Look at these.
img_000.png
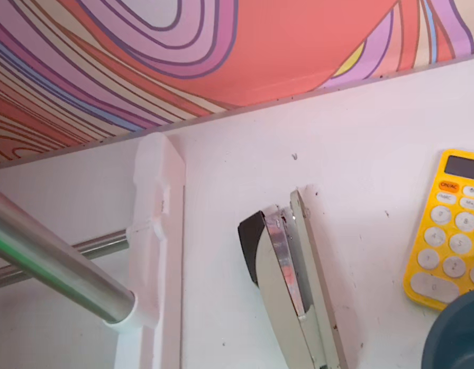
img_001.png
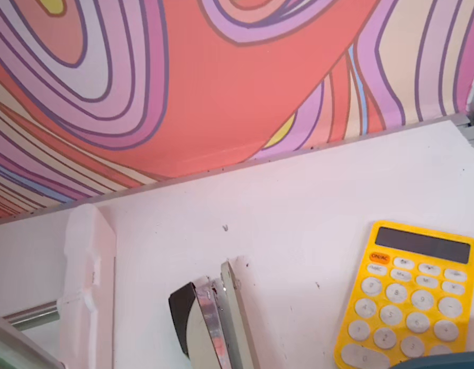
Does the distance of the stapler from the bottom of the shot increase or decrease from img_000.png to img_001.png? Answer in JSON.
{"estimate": "decrease"}
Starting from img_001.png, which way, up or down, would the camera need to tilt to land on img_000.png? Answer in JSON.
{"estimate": "down"}
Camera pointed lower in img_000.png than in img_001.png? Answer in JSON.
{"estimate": "yes"}
